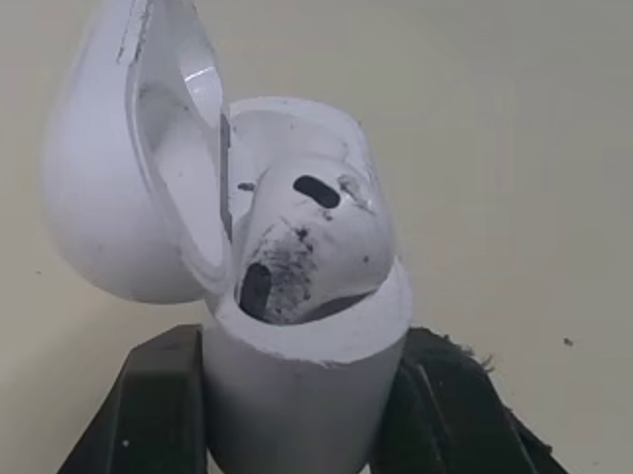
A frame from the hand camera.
### Give me the depth of the case lid at <124, 140>.
Looks like 6.6 cm.

### how far apart point <209, 321> and the white earbud case at <293, 388>
It's about 1.0 cm.

### Compute the depth of point <219, 404> in camera coordinates.
It's 7.5 cm away.

### How far away does the white earbud case at <293, 388> sit from the point where this was shot?
Roughly 7.1 cm.

